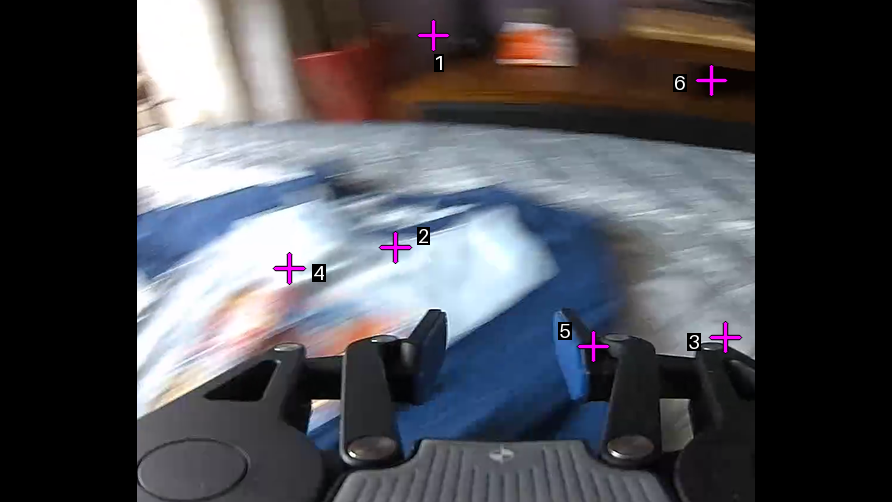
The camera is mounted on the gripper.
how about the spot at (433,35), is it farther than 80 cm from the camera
Yes

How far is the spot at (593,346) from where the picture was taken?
9.2 cm

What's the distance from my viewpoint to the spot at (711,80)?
66.2 cm

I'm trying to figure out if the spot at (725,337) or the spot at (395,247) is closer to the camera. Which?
The spot at (725,337)

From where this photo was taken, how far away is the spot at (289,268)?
25.0 cm

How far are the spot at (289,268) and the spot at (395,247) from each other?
6.5 cm

